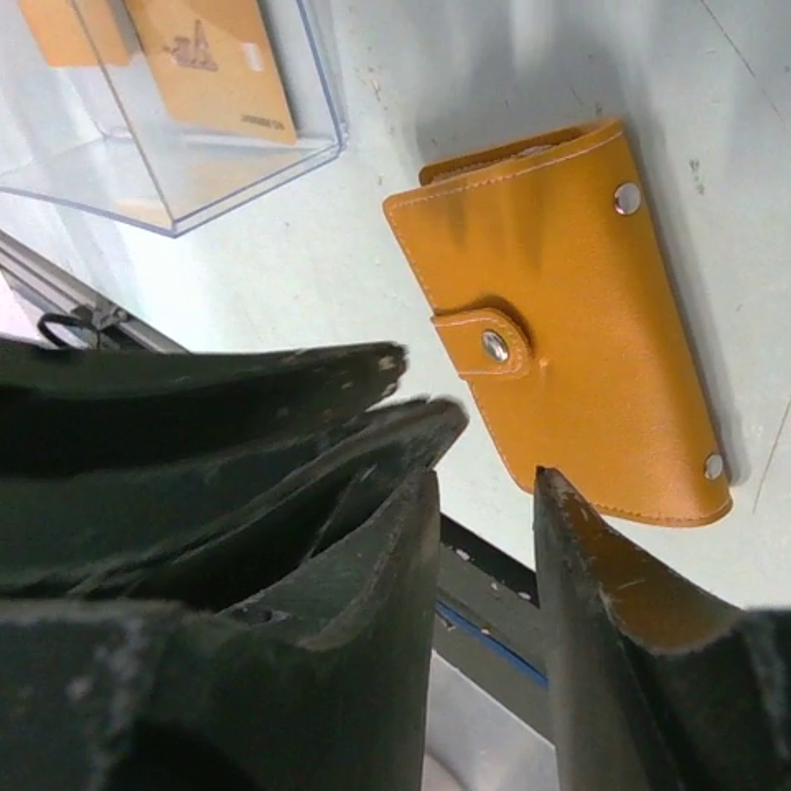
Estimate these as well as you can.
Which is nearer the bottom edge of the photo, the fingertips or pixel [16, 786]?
Pixel [16, 786] is closer to the bottom edge than the fingertips.
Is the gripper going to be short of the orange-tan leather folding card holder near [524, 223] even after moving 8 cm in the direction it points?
no
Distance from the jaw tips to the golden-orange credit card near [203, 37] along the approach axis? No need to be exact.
Around 16 cm to go.
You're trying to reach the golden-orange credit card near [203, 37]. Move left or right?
Confirmed: left.
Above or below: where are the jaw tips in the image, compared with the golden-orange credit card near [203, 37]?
In the image, the jaw tips are below the golden-orange credit card near [203, 37].
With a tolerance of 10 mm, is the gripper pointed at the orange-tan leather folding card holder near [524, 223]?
no
